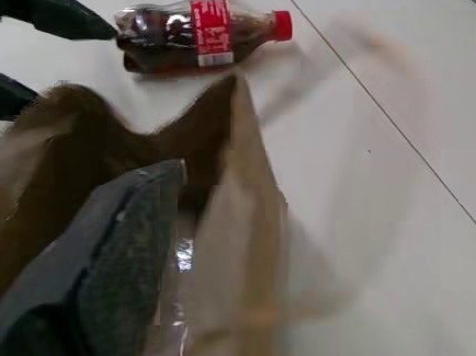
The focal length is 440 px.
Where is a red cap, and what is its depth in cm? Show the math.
Pixel: (284, 25)
Opposite edges: (282, 12), (285, 40)
Span in the image = √((285 - 282)² + (40 - 12)²) = 28 px
Real span ≈ 2.6 cm
Distance = focal length · real span / span in the image = 440 · 2.6 / 28 = 40.9 cm
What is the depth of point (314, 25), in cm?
45.8
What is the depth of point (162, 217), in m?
0.086
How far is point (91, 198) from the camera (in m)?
0.077
